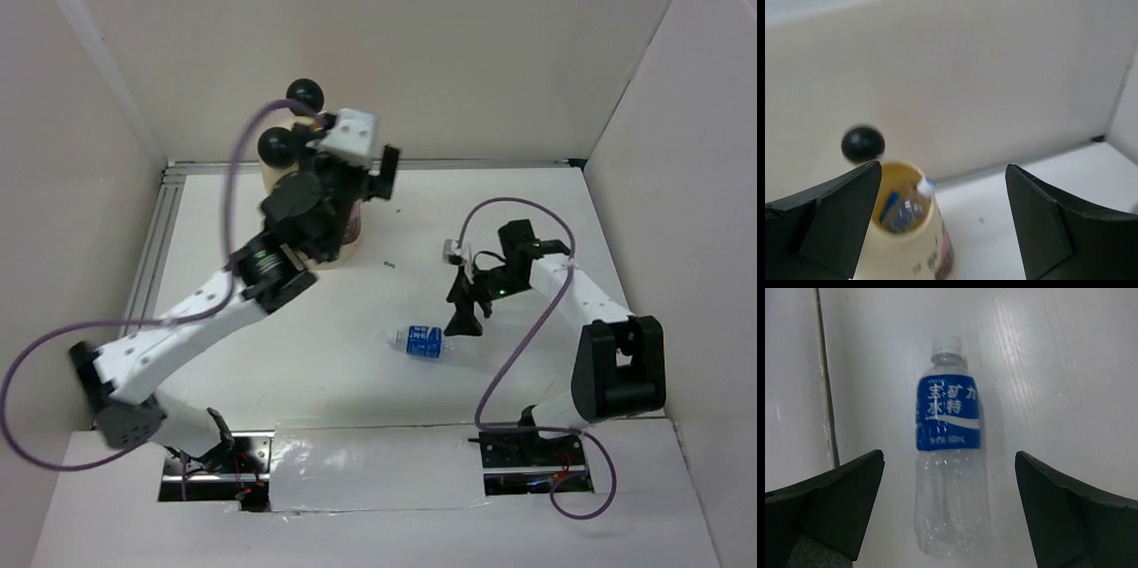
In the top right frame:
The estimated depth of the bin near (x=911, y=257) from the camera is 14.2 inches.
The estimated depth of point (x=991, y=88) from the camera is 24.6 inches.
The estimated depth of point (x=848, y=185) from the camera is 4.2 inches.
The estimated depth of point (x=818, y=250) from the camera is 3.2 inches.
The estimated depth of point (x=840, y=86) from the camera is 21.1 inches.
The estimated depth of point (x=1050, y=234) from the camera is 3.2 inches.
